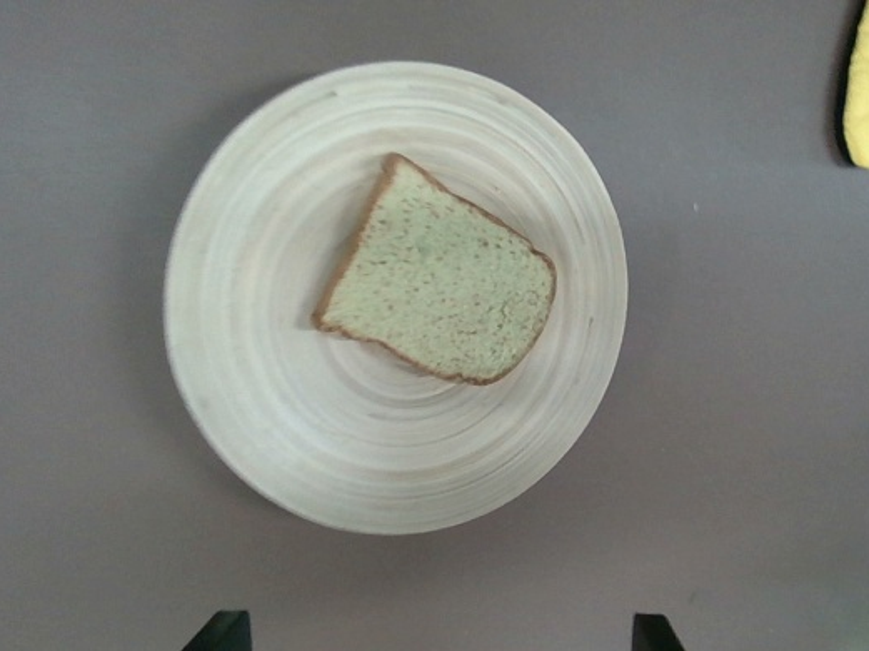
Operator: Judging by true size rather than image size, which is smaller: the plate @ (364,443) or the bread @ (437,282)? Answer in JSON.
Robot: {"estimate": "bread"}
Operator: The spot occupied by the plate @ (364,443) is where the bread @ (437,282) needs to end up; what move in the camera's left/right, up/down and forward/back directions gets it there? Answer in centimeters. Use signs: + is left and down and forward. Answer in JSON.
Robot: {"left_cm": 5.3, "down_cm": 10.4, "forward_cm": 3.1}
